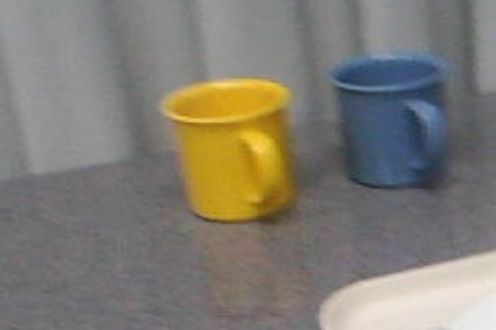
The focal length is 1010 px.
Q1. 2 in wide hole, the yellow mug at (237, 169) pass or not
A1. No

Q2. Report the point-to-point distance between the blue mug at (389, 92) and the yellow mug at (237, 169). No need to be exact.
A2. 4 in

